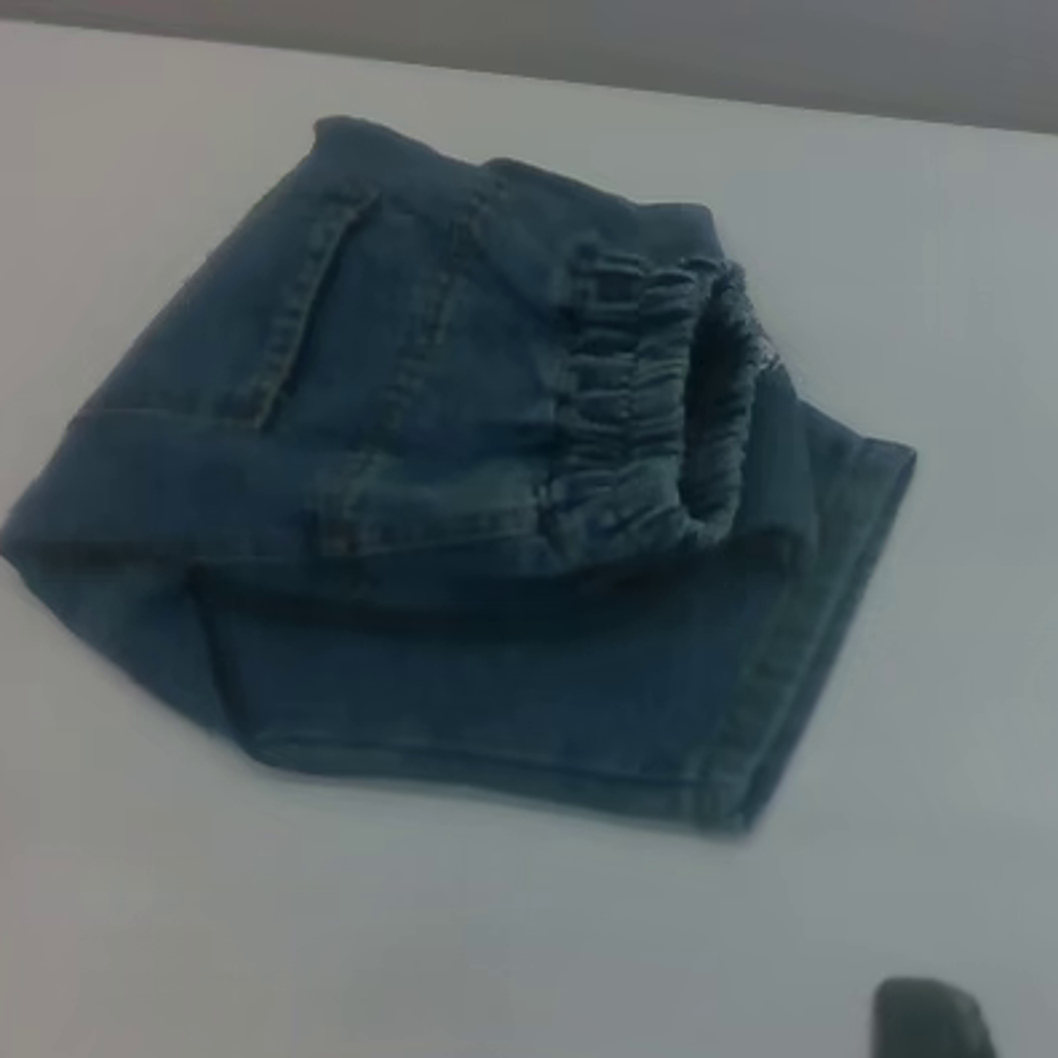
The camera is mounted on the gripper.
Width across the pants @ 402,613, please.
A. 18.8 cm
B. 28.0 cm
B
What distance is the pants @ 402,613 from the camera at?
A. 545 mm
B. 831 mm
A
